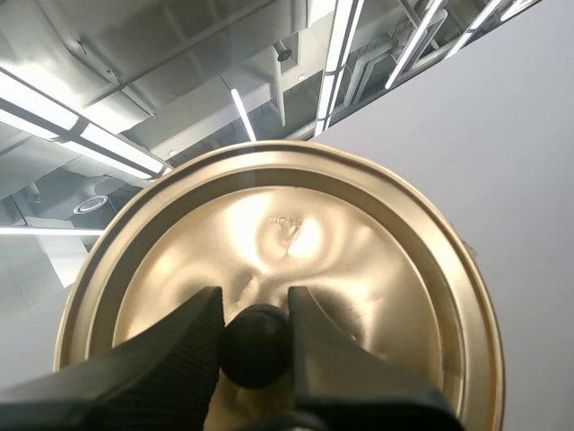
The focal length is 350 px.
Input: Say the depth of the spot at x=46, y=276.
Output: The camera is separated from the spot at x=46, y=276 by 2.703 metres.
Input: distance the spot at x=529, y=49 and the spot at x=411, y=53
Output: As the crow flies, the spot at x=529, y=49 to the spot at x=411, y=53 is 3.044 metres.
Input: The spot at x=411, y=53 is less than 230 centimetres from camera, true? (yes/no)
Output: no
